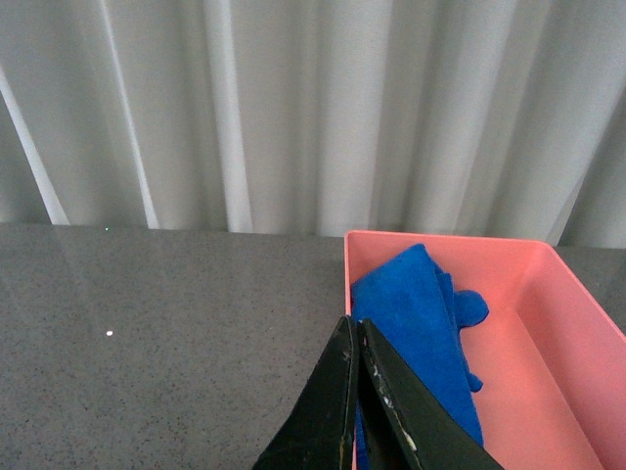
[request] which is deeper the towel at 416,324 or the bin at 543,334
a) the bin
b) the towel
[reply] a)
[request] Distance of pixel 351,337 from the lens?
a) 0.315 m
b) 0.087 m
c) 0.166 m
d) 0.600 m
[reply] b)
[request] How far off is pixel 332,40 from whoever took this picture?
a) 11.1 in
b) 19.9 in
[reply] b)
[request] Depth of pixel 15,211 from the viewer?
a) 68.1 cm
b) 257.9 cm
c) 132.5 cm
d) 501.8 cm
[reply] a)
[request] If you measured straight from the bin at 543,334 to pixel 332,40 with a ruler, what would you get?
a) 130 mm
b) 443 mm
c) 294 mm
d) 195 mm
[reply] b)
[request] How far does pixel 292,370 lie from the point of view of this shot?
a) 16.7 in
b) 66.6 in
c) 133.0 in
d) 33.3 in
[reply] a)
